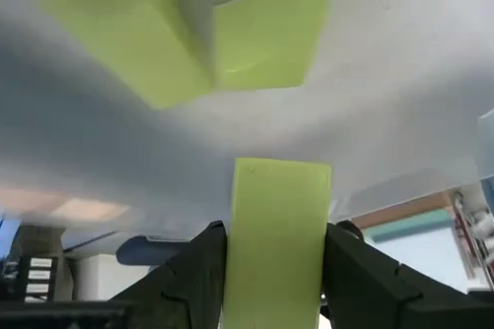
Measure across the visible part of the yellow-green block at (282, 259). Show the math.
Real span ≈ 2.6 cm
Edge pixels: (226, 254), (322, 263)
Span in the image = √((322 − 226)² + (263 − 254)²) = 96 px
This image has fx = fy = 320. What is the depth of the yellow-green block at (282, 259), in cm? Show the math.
Depth = focal length × real span ÷ span in the image = 320 × 2.6 ÷ 96 = 8.7 cm
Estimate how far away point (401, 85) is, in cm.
16.3
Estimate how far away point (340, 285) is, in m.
0.083
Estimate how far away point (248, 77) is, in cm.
11.3
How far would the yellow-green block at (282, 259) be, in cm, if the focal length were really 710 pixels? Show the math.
Depth = focal length × real span ÷ span in the image = 710 × 2.6 ÷ 96 = 19.2 cm
